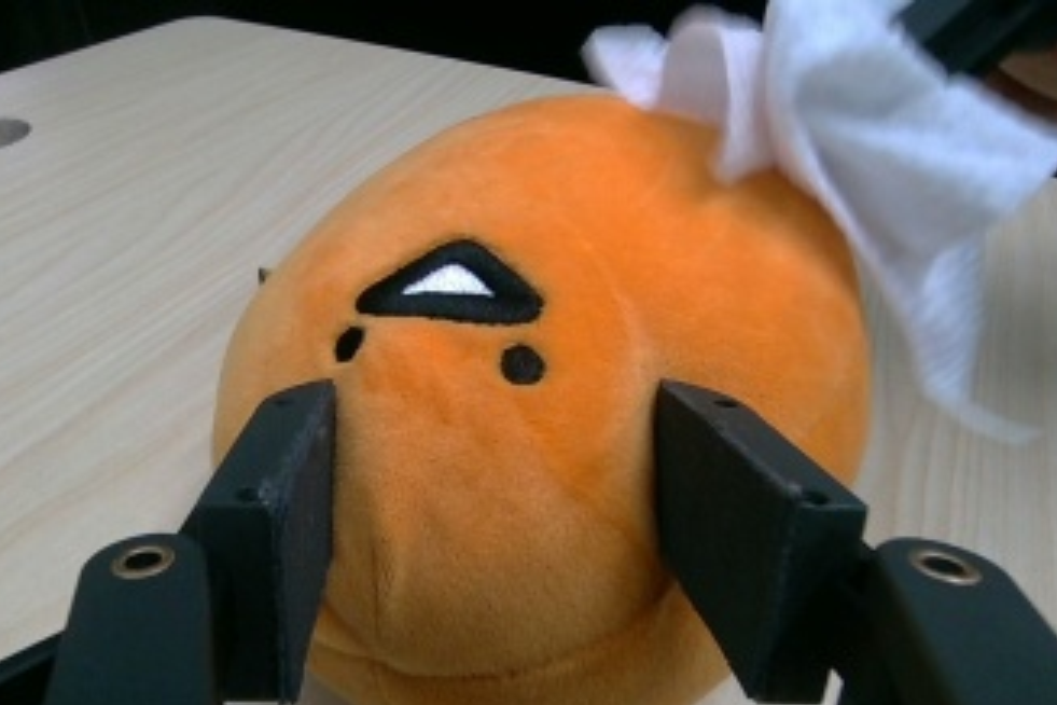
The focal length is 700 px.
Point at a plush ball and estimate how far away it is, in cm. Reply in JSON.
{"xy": [541, 270], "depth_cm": 9.6}
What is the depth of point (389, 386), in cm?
8.9
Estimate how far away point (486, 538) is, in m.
0.083
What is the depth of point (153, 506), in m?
0.189
